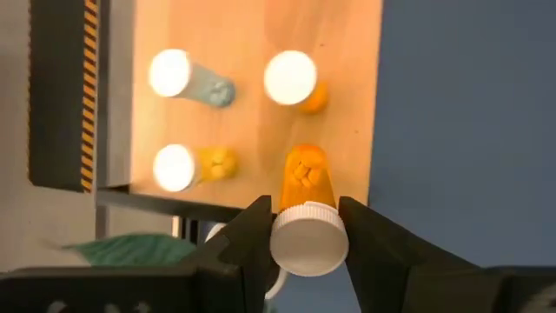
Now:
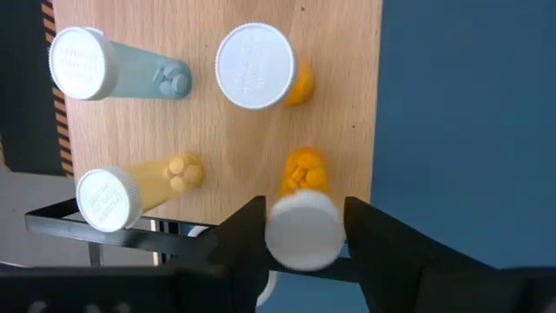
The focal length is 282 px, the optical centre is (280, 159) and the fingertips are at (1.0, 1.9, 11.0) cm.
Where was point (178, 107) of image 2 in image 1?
[222, 113]
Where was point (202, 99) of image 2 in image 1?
[241, 108]
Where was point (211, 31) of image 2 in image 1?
[253, 59]
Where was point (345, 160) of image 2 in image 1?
[348, 159]
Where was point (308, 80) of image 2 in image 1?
[323, 95]
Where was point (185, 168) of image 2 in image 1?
[224, 159]
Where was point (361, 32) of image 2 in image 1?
[364, 66]
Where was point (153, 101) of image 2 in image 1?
[203, 106]
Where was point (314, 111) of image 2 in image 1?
[325, 120]
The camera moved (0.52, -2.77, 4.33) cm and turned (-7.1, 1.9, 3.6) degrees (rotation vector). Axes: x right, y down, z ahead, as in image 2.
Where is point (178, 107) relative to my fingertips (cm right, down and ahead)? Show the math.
Match in image 1: (222, 113)
Lens distortion: small
With the camera's turn undone = (222, 113) rotated by (7.1, -1.9, -3.6) degrees = (206, 80)
Shift in x = 206 - 178 = 28 px
Pixels from centre = 206 - 280 = -74 px
Depth = (focal length * move right - pixels from centre * move ahead) / shift = (282 * 0.52 - (-74) * 4.33) / 28 = (146.64 - (-320.42)) / 28 = 467.06 / 28 = 16.7 cm
Right of the camera = (x - centre x) * depth / focal length = (178 - 280) * 16.7 / 282 = -6.0 cm
Down from the camera = (y - centre y) * depth / focal length = (107 - 159) * 16.7 / 282 = -3.1 cm
From the fingertips = (right, down, depth) - fingertips = (-6.0, -3.1, 16.7) - (1.0, 1.9, 11.0) = (-7.0, -5.0, 5.7) cm
Would closing now pinch that exact spot? no
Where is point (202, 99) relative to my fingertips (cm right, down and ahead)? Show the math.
Match in image 1: (241, 108)
Lens distortion: small
With the camera's turn undone = (241, 108) rotated by (7.1, -1.9, -3.6) degrees = (226, 74)
Shift in y = 74 - 99 = -25 px
Pixels from centre = 74 - 159 = -85 px
Depth = (focal length * move down - pixels from centre * move ahead) / shift = (282 * (-2.77) - (-85) * 4.33) / (-25) = (-781.14 - (-368.05)) / (-25) = -413.09 / (-25) = 16.5 cm
Right of the camera = (x - centre x) * depth / focal length = (202 - 280) * 16.5 / 282 = -4.6 cm
Down from the camera = (y - centre y) * depth / focal length = (99 - 159) * 16.5 / 282 = -3.5 cm
From the fingertips = (right, down, depth) - fingertips = (-4.6, -3.5, 16.5) - (1.0, 1.9, 11.0) = (-5.6, -5.4, 5.5) cm
Would closing now pinch that exact spot? no
